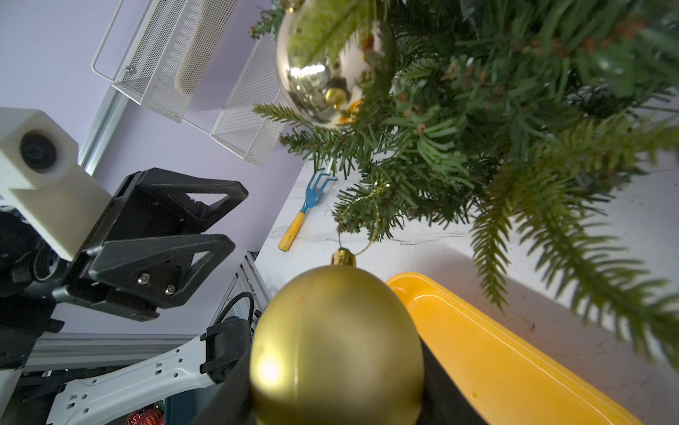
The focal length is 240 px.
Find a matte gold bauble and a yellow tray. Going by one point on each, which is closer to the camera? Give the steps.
Matte gold bauble: at (338, 363), depth ≈ 6.4 cm
Yellow tray: at (517, 387), depth ≈ 23.9 cm
Depths: 6.4 < 23.9
Closer: matte gold bauble
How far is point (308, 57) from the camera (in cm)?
9.9
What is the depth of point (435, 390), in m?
0.066
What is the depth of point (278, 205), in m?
0.700
